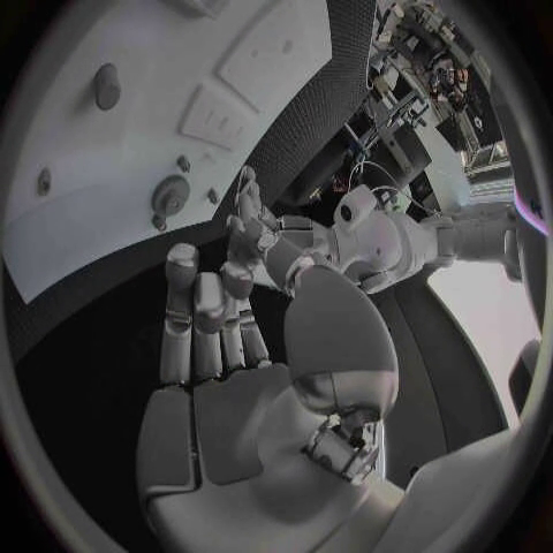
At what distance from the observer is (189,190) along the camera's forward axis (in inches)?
8.05

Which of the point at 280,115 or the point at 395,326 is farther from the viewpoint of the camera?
the point at 395,326

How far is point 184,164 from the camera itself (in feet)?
0.53

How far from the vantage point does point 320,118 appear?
0.32 metres

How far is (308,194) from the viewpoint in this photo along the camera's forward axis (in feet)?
4.45

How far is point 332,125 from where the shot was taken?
1.309ft

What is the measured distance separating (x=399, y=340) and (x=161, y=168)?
8.731ft

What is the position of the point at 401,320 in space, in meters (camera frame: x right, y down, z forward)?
(1.978, 0.552, 1.851)

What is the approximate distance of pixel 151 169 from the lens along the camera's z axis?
0.14 metres

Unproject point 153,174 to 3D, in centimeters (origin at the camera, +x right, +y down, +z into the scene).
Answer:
(-14.6, -10.0, 14.3)

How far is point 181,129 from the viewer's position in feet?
0.41

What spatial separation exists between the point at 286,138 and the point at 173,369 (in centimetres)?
39.7

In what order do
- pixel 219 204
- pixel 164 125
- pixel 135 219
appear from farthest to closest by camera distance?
pixel 219 204 → pixel 135 219 → pixel 164 125

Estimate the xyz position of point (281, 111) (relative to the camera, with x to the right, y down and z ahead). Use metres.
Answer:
(0.017, -0.238, 0.220)

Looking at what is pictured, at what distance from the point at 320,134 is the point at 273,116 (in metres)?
0.28

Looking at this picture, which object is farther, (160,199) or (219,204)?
(219,204)

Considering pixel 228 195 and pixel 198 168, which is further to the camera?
pixel 228 195

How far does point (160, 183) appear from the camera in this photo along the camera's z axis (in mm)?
162

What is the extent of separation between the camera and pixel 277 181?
1.630 feet

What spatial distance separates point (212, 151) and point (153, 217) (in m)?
0.12

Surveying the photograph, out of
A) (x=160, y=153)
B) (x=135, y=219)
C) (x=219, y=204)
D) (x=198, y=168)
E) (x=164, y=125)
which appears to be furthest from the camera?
(x=219, y=204)

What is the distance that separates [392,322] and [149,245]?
2813 mm

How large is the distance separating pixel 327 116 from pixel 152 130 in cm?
43.9
